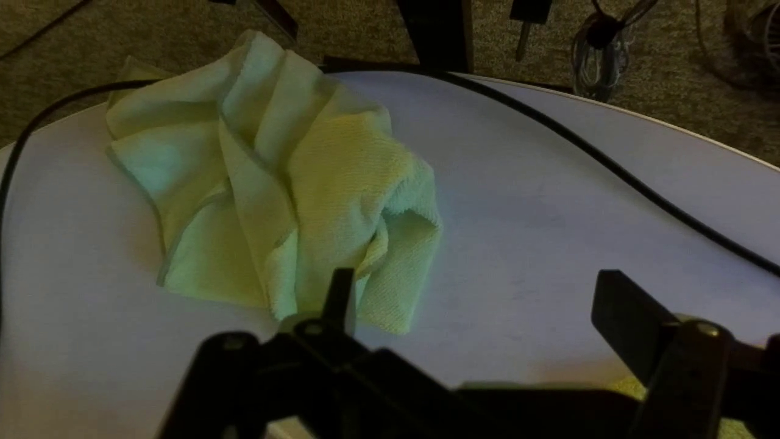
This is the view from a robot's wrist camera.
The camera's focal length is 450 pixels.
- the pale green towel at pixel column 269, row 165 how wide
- That'd be about 19.0 cm.
